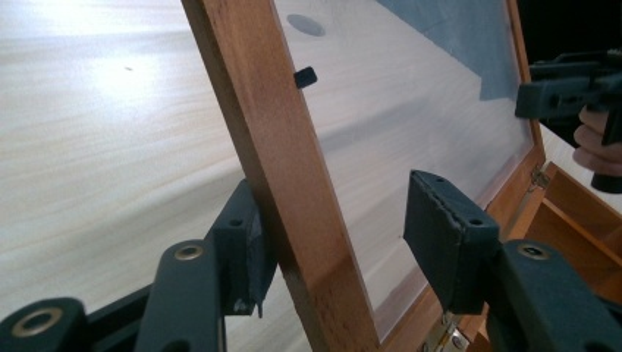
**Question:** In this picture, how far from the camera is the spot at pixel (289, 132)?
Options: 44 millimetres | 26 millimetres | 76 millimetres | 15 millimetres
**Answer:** 76 millimetres

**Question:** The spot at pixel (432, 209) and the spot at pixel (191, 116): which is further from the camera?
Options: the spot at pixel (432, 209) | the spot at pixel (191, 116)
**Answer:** the spot at pixel (191, 116)

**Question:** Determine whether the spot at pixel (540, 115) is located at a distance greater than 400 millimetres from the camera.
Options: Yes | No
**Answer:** No

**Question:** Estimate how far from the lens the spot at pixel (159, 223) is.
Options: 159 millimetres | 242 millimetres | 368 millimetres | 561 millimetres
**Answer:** 159 millimetres

